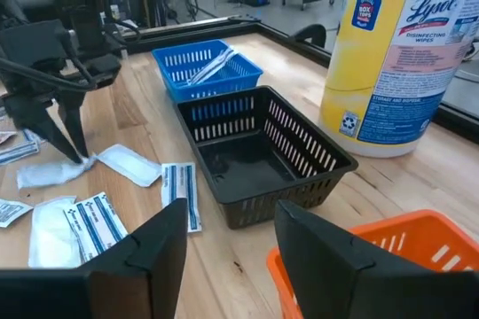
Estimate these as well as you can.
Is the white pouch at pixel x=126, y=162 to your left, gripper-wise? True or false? true
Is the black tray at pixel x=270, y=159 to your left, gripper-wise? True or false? false
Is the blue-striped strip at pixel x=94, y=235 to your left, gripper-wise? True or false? true
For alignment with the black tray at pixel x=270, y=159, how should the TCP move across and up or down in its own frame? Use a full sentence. In the gripper's own frame, pointing the fingers straight at the black tray at pixel x=270, y=159 calls for a shift of 5.8cm to the right and 4.9cm down.
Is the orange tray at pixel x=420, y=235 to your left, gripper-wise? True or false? false
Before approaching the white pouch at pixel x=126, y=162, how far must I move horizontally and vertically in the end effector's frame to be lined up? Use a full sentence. The sideways and vertical offset from the gripper's axis to the white pouch at pixel x=126, y=162 is 9.6cm to the left and 5.6cm down.
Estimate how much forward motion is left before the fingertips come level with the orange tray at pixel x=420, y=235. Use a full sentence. For the fingertips to be even with the orange tray at pixel x=420, y=235, the arm must advance 5.0cm.
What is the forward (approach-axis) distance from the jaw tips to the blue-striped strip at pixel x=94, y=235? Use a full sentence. The axial distance from the jaws to the blue-striped strip at pixel x=94, y=235 is 10.7cm.
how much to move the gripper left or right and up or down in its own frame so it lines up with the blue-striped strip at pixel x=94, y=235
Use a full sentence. The in-plane displacement from the gripper axis to the blue-striped strip at pixel x=94, y=235 amounts to 10.3cm to the left and 8.6cm down.
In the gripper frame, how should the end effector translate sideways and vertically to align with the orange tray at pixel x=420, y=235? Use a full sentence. In the gripper's frame, pointing the fingers straight at the orange tray at pixel x=420, y=235 calls for a shift of 11.8cm to the right and 4.6cm down.
